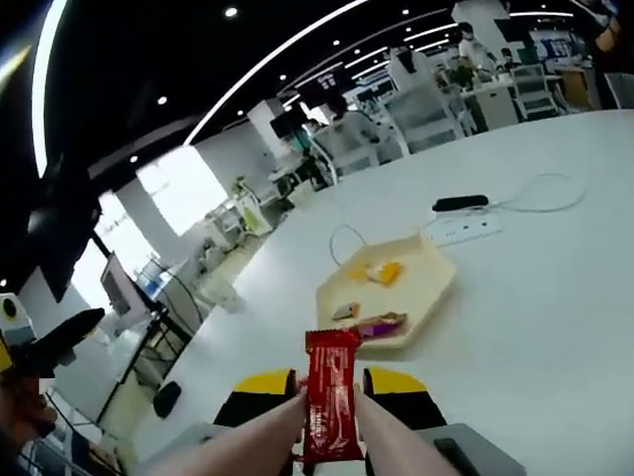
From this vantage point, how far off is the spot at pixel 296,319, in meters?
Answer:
0.412
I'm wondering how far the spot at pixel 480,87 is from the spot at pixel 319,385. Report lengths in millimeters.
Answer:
2963
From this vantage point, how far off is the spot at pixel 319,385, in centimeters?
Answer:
10.8
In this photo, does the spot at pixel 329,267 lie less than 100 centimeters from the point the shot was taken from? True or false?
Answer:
true
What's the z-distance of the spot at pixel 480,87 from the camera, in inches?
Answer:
70.7
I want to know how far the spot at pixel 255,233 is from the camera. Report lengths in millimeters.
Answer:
4142
